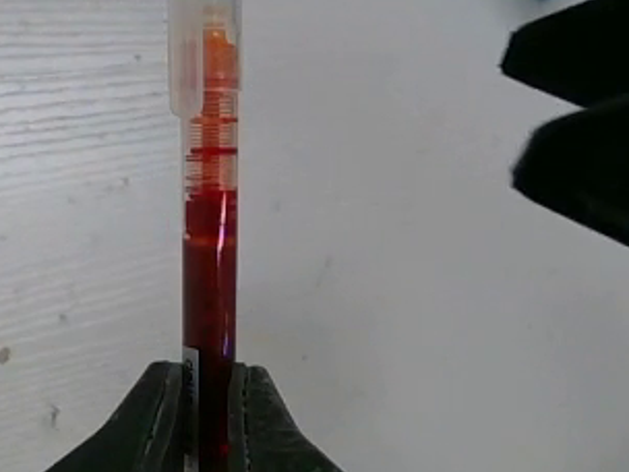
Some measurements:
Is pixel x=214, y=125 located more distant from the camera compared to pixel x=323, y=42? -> No
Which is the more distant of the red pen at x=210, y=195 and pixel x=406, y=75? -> pixel x=406, y=75
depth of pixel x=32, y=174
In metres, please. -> 0.281
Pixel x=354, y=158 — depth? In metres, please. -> 0.371
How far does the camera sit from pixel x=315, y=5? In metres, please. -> 0.374
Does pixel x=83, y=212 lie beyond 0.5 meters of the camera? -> No
